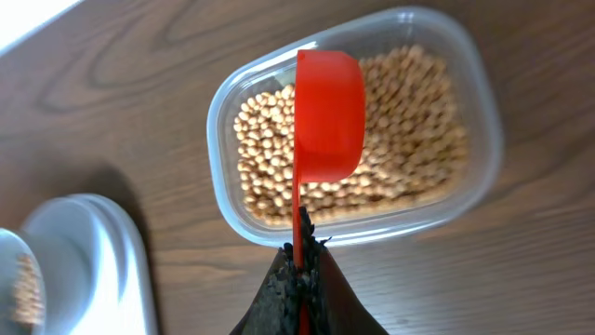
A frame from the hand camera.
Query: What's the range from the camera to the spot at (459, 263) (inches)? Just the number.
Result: 8.0
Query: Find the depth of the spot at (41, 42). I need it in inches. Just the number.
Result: 15.2
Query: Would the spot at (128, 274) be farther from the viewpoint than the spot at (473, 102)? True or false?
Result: True.
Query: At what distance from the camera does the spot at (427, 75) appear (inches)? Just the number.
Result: 6.8
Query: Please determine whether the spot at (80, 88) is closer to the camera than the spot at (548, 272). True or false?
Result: False.
